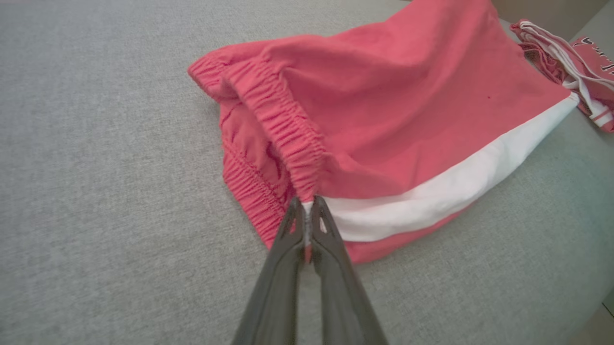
Relative to the camera, is the spot at pixel x=283, y=110 farther off than the spot at pixel x=539, y=284?
=> No
Tell me how far into the scene the gathered elastic waistband at x=283, y=115 sits, measured from the camera.
=> Approx. 10.2 cm
Which has the lower depth value, the spot at pixel x=152, y=74 or the spot at pixel x=351, y=21?
=> The spot at pixel x=152, y=74
camera to the spot at pixel x=250, y=130 distance pls
=> Approx. 11.7 cm
Depth to the spot at pixel x=421, y=289, please.
=> Approx. 13.0 cm
The spot at pixel x=250, y=130 to the gathered elastic waistband at x=283, y=115, how far?
=> Approx. 2.4 cm
Tell me the distance from the viewpoint to the spot at pixel x=330, y=184.
=> Approx. 11.3 cm
